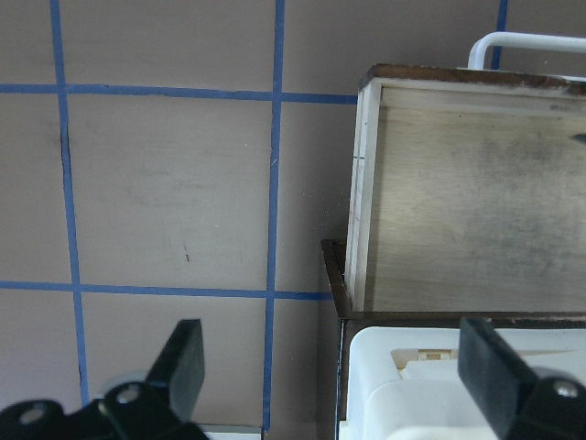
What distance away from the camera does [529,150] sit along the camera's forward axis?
375 millimetres

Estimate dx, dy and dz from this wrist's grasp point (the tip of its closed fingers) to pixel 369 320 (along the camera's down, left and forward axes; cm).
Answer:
(3.3, -3.7, 14.2)

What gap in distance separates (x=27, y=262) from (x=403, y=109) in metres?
0.469

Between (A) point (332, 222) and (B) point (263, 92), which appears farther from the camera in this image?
(A) point (332, 222)

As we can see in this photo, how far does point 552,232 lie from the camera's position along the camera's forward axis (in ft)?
1.262

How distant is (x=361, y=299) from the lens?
0.354 meters

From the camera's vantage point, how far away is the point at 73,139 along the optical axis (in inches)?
19.10

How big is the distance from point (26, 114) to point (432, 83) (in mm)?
438

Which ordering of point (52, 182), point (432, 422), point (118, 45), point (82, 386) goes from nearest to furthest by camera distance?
1. point (432, 422)
2. point (118, 45)
3. point (52, 182)
4. point (82, 386)

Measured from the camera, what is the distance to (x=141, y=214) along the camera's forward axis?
505mm

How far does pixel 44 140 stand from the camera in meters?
0.485

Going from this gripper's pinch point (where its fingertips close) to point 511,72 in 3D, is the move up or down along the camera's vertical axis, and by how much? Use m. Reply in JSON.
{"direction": "up", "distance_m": 0.141}

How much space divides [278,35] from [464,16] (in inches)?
7.94

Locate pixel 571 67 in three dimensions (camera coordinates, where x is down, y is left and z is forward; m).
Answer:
(-0.169, -0.302, 0.475)

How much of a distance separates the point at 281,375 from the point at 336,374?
0.242 meters

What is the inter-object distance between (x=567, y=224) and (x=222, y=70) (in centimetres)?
37.6

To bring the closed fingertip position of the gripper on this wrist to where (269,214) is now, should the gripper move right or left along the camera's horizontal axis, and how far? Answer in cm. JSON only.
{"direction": "left", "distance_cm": 4.8}

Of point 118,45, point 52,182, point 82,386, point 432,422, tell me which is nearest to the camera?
point 432,422

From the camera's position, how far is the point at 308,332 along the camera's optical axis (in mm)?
540

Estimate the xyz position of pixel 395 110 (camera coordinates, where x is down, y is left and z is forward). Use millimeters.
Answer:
(-93, -81, 367)

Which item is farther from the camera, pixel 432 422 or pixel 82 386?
pixel 82 386

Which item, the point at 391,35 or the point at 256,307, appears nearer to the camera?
the point at 391,35

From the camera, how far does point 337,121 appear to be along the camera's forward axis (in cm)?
48.4

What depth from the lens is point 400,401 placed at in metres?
0.235

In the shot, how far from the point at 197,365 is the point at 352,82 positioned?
1.321 ft

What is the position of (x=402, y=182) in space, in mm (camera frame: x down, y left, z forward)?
(-32, -90, 377)

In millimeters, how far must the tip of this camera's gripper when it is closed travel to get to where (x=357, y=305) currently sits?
199
